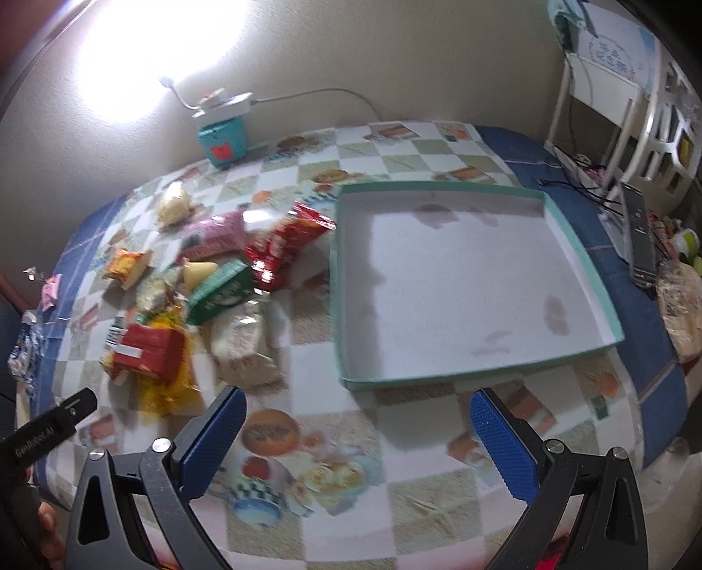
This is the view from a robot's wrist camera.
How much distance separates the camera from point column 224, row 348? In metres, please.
approx. 0.215 meters
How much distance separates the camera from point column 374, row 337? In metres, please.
approx. 0.230 meters
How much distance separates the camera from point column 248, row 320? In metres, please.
approx. 0.228 meters
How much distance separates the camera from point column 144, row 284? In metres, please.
approx. 0.258 meters
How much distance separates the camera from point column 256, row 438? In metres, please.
approx. 0.192 meters
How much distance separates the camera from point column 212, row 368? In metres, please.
approx. 0.225 meters
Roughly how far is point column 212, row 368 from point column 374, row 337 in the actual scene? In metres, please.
approx. 0.155 meters
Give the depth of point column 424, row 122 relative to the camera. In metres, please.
approx. 0.443 meters
